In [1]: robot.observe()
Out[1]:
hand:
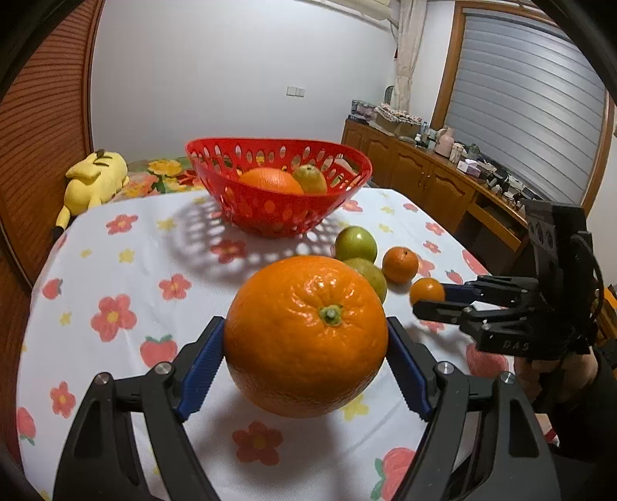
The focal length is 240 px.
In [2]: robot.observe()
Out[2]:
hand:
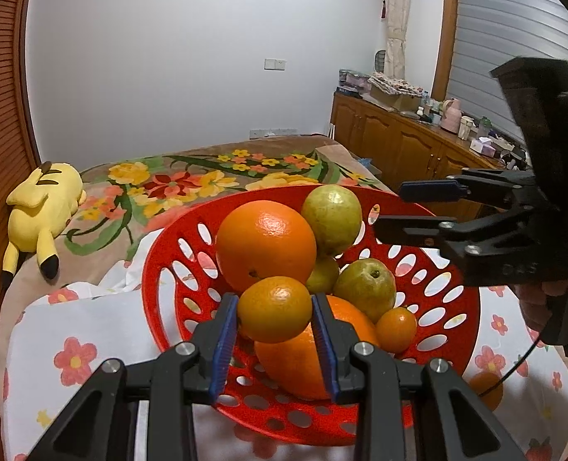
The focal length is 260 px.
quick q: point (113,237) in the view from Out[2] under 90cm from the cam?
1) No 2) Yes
2) Yes
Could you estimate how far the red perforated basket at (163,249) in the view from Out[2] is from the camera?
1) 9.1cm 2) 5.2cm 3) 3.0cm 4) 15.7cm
4) 15.7cm
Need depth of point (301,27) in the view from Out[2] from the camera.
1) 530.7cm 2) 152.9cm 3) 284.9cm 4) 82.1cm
2) 152.9cm
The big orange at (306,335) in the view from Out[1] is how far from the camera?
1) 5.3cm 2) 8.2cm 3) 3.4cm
2) 8.2cm
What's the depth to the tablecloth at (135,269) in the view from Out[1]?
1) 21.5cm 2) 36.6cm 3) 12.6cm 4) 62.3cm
1) 21.5cm
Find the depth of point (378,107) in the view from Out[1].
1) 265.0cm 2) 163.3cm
2) 163.3cm
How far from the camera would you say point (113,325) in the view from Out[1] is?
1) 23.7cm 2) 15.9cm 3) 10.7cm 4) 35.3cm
2) 15.9cm
